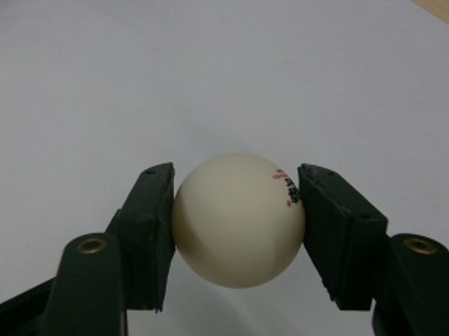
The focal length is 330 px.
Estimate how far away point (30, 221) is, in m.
0.162
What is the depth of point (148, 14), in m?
0.230
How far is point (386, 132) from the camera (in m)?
0.206
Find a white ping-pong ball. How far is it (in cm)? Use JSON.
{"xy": [238, 218], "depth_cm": 8.4}
